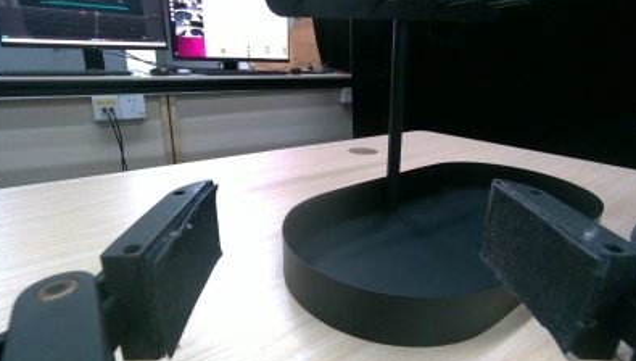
1. What's the distance to the point at (570,63) from the camera position in mm? No need to be exact.
842 millimeters.
2. Okay, the point at (583,134) versus the point at (602,319): which one's closer to the camera?
The point at (602,319).
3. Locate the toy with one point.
I can't find the toy in this picture.
4. Where in the image do you see the tray wall, and how far from the camera (in mm)?
(395,305), 174 millimeters
